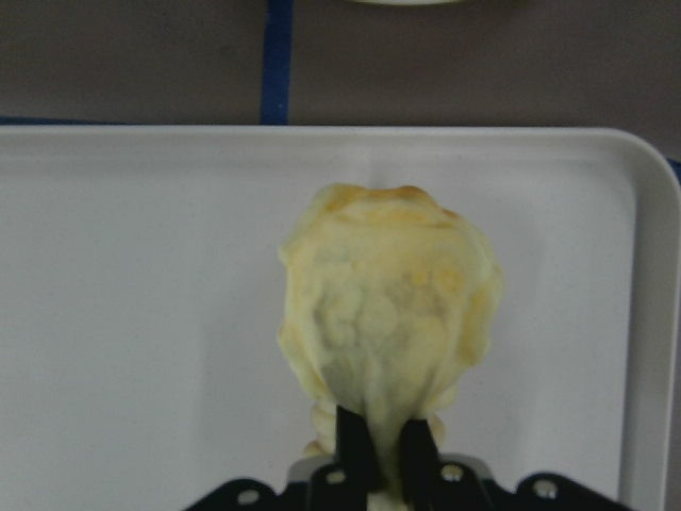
I need to know which of the bread at pixel x=388, y=309 and the white tray at pixel x=138, y=319 is farther from the camera.
(A) the white tray
(B) the bread
Answer: (A) the white tray
10 cm: is pixel x=590, y=430 farther than that from the camera?
(A) No
(B) Yes
Answer: (B) Yes
Please tell me the depth of pixel x=173, y=104 as seen from the camera.
(A) 17.8 cm
(B) 9.6 cm
Answer: (A) 17.8 cm
What's the depth of pixel x=247, y=36 in this frame?
(A) 17.7 cm
(B) 8.6 cm
(C) 12.4 cm
(D) 25.4 cm
Answer: (A) 17.7 cm
How far off is pixel x=102, y=421 from whoever took this picture?
(A) 4.6 cm
(B) 11.6 cm
(C) 7.3 cm
(D) 18.5 cm
Answer: (D) 18.5 cm
Can you measure the white tray at pixel x=138, y=319 to the bread at pixel x=388, y=309?
(A) 2.7 cm
(B) 5.1 cm
(C) 9.8 cm
(D) 1.4 cm
Answer: (C) 9.8 cm
Work out how far pixel x=590, y=430 is from pixel x=173, y=104.
(A) 97.9 cm
(B) 20.5 cm
(C) 44.7 cm
(D) 9.4 cm
Answer: (B) 20.5 cm
